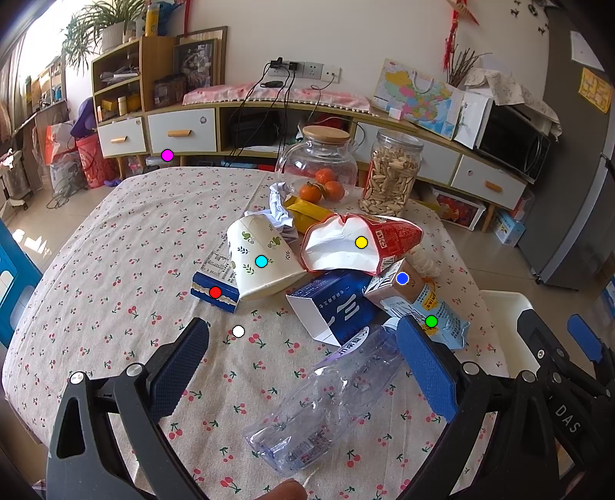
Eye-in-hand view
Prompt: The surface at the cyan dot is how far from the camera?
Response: 0.235 metres.

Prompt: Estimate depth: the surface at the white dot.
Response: 0.238 metres.

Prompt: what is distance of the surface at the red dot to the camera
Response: 0.247 metres.

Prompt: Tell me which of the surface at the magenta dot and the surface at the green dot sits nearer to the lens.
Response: The surface at the green dot.

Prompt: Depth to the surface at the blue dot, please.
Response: 0.194 metres.

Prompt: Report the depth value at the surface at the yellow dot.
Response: 0.220 metres.

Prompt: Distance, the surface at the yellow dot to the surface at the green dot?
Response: 0.102 metres.

